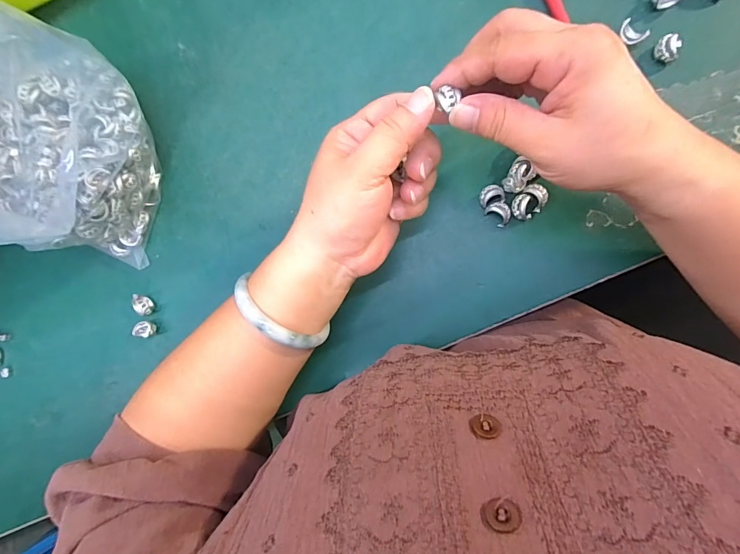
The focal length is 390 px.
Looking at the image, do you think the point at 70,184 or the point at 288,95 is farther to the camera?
the point at 288,95

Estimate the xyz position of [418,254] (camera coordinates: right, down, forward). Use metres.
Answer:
(0.037, -0.018, 0.302)

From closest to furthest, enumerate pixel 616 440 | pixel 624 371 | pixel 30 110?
pixel 616 440, pixel 624 371, pixel 30 110

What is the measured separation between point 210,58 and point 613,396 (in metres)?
0.375

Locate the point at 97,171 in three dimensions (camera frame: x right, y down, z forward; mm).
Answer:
(-191, -74, 276)

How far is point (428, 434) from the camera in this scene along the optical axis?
0.182 m

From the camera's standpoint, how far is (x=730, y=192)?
183 millimetres

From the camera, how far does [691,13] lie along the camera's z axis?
269mm

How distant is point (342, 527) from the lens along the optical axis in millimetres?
160

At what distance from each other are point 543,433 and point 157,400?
0.734 feet

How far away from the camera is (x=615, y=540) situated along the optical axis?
13.8 cm

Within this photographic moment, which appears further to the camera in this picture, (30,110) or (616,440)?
(30,110)

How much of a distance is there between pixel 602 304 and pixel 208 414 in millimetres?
374

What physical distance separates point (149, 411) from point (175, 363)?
0.110 ft

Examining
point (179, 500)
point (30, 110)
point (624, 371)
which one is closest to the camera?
point (624, 371)

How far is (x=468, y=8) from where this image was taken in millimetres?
296

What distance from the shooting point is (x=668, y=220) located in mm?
204

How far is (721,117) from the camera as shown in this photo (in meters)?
0.266

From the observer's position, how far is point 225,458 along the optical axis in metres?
0.246

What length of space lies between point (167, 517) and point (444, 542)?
0.151 meters

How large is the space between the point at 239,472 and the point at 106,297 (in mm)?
206

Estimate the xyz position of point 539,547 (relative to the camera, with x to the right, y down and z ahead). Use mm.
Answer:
(62, 98, 143)

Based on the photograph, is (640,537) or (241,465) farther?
(241,465)
